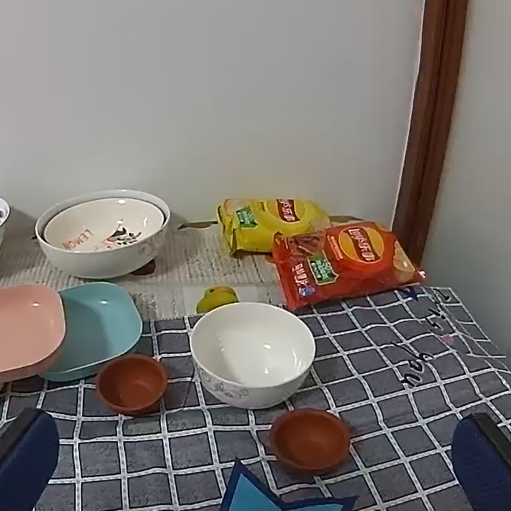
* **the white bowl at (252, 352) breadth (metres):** 0.120
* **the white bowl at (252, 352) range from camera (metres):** 0.494
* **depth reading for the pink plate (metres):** 0.465
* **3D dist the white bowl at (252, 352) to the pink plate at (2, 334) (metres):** 0.284
